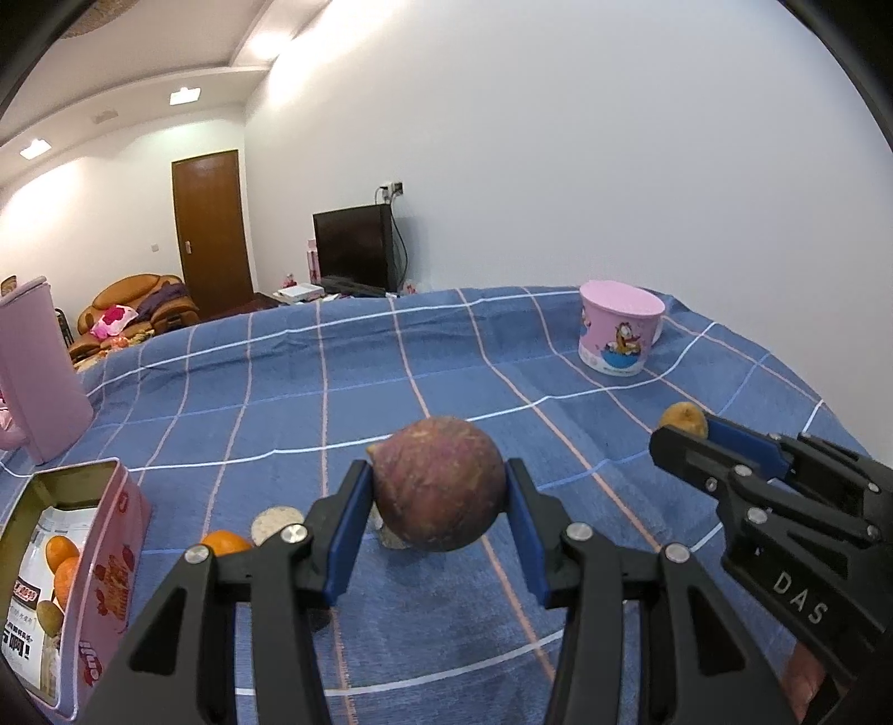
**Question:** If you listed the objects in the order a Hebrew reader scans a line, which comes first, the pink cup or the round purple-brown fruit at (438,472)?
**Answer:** the pink cup

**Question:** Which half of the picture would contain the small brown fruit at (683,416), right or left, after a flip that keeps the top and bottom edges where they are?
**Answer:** left

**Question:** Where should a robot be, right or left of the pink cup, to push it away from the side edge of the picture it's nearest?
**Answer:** right

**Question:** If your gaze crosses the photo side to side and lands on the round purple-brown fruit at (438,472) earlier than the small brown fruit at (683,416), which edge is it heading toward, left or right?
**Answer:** right

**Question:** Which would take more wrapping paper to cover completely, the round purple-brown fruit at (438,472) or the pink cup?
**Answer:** the pink cup

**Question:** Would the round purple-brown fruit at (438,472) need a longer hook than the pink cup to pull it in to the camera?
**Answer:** no

